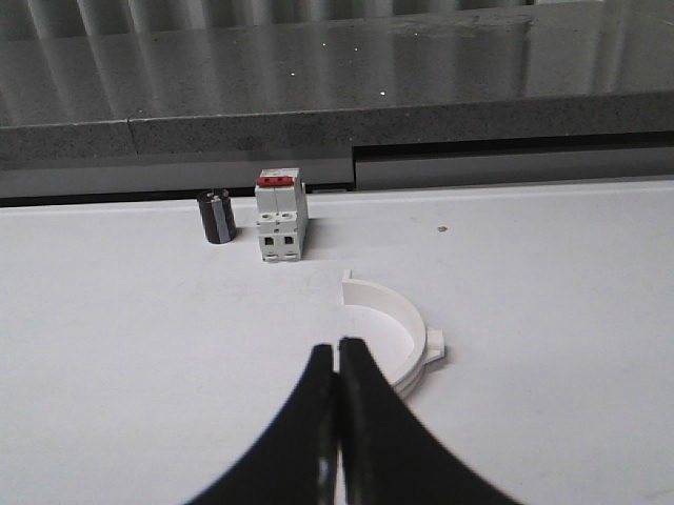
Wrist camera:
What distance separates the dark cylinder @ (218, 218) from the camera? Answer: 49.1cm
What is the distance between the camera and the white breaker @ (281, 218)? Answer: 45.0cm
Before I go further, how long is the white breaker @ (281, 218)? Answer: 8.4cm
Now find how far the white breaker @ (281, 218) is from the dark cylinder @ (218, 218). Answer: 7.6cm
